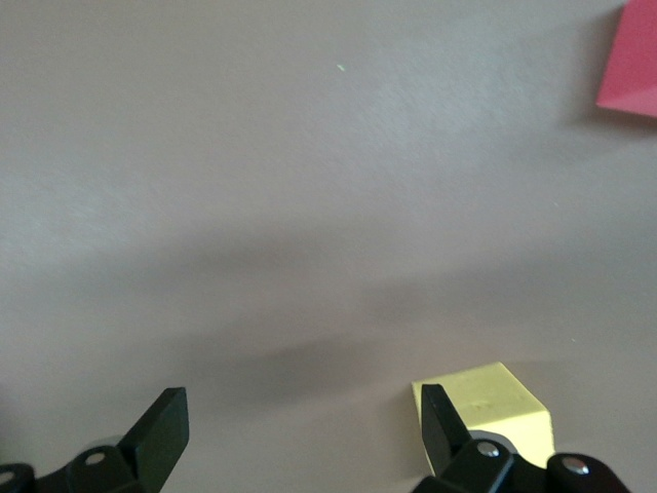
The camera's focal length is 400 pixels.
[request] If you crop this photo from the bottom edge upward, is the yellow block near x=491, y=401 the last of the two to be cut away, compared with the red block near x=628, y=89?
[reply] No
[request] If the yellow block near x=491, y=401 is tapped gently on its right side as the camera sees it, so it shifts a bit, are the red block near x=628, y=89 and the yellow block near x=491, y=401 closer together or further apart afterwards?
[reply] Further apart
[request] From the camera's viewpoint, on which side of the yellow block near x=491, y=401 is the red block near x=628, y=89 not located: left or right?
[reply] Left
